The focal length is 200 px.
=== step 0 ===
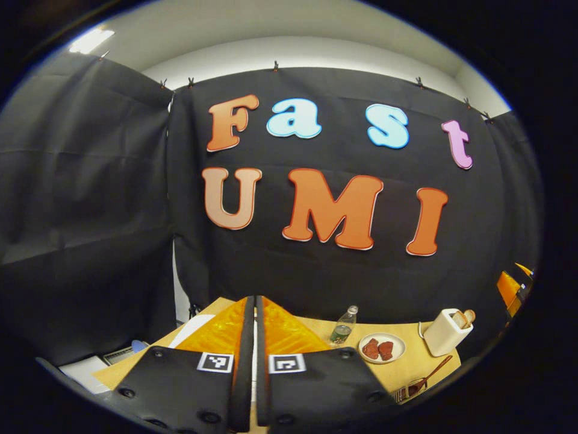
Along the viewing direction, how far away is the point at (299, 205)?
0.718 m
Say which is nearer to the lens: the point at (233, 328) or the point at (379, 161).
The point at (233, 328)
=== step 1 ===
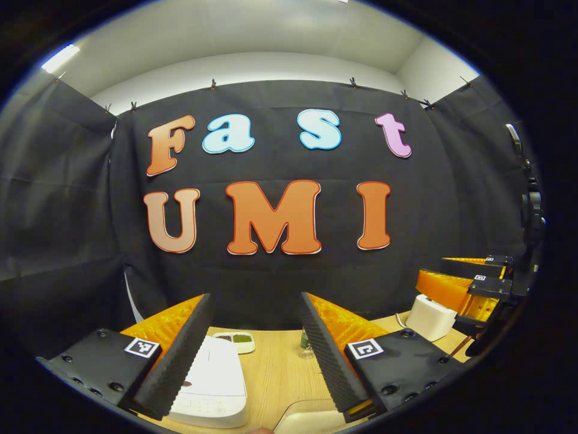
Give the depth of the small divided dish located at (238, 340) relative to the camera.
0.553 m
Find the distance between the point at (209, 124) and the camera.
0.714 m
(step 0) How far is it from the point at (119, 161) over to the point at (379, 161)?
1.041 m
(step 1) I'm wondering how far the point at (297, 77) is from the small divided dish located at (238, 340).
1.394 m
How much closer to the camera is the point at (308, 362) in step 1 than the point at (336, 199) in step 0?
0.247 m
